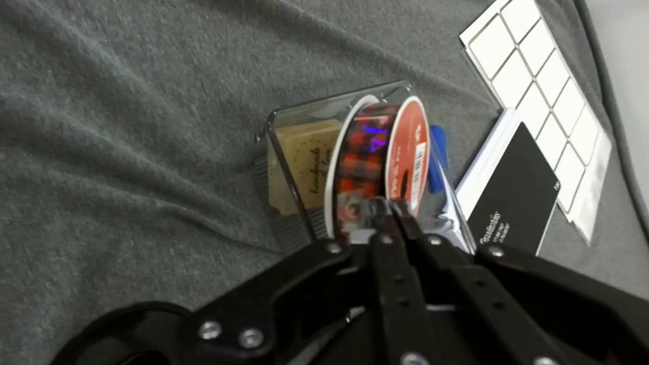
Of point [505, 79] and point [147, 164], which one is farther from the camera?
point [505, 79]
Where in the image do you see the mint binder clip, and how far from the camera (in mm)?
no mint binder clip in this image
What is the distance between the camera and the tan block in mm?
218 millimetres
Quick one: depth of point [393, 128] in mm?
180 millimetres
